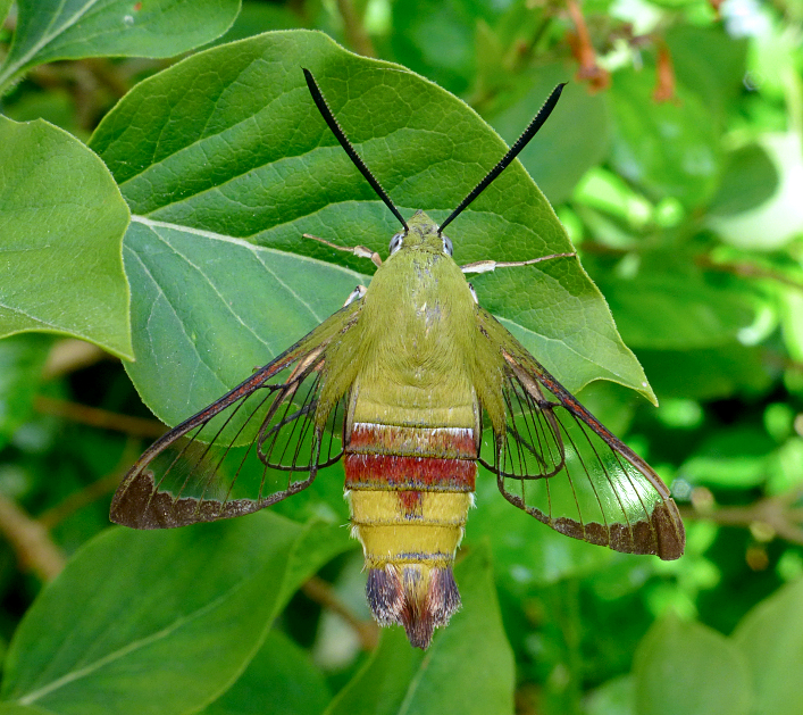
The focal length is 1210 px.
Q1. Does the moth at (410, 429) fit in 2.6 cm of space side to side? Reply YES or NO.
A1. NO

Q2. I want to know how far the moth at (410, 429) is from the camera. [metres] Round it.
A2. The depth of the moth at (410, 429) is 0.11 m.

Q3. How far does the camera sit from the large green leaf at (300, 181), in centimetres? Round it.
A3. The camera is separated from the large green leaf at (300, 181) by 10 cm.

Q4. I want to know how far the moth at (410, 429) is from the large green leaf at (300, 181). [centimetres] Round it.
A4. Straight-line distance, the moth at (410, 429) to the large green leaf at (300, 181): 2 cm.

